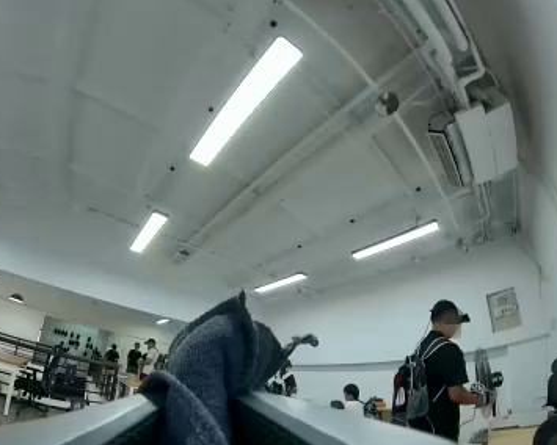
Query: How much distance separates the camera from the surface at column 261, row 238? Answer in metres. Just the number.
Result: 4.19
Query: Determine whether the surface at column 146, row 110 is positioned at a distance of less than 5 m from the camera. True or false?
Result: True.
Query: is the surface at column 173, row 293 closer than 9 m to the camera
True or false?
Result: True.
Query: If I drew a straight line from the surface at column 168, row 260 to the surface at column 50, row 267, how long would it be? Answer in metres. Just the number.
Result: 2.43
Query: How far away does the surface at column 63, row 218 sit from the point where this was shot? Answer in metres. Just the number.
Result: 3.31
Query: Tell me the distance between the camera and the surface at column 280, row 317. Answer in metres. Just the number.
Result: 5.59
